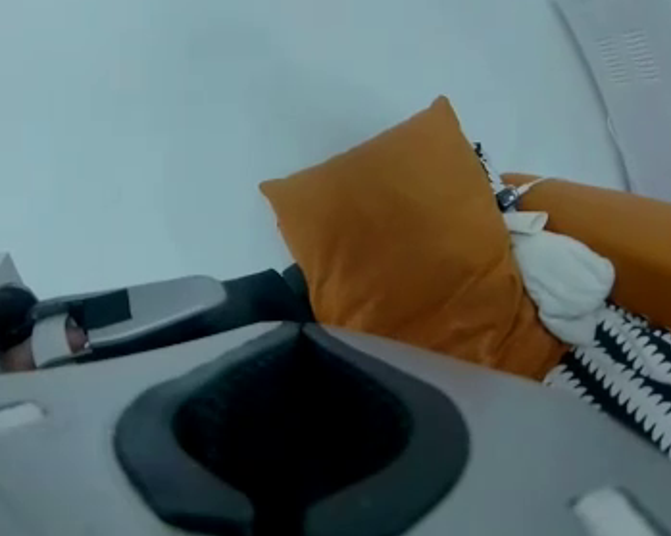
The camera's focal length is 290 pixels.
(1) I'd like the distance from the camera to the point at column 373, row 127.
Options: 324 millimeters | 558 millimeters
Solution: 558 millimeters
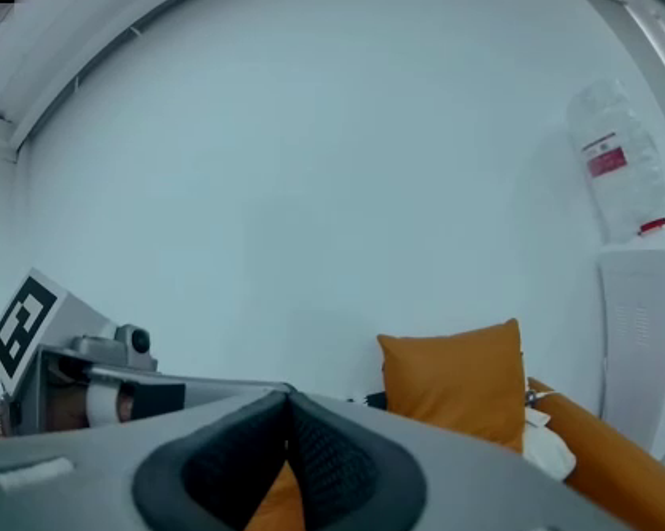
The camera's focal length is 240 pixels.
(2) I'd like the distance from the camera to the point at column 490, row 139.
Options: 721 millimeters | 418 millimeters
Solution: 721 millimeters
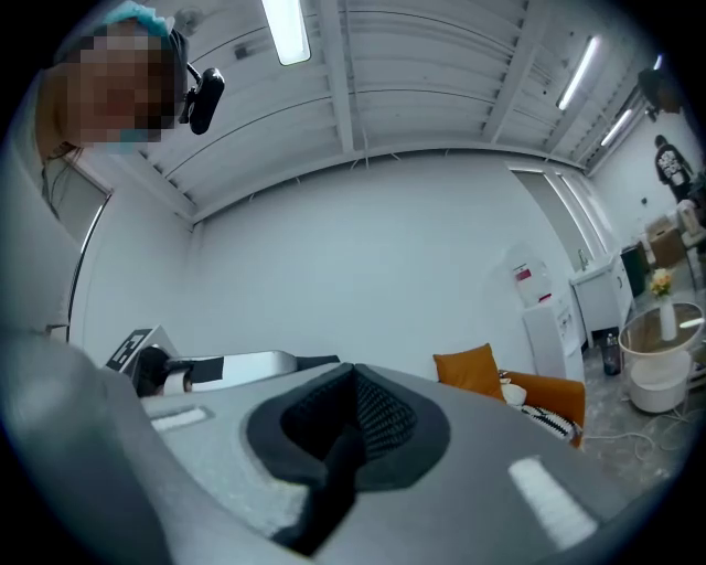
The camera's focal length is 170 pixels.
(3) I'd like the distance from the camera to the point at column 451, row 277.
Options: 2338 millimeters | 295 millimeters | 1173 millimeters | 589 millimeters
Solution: 1173 millimeters
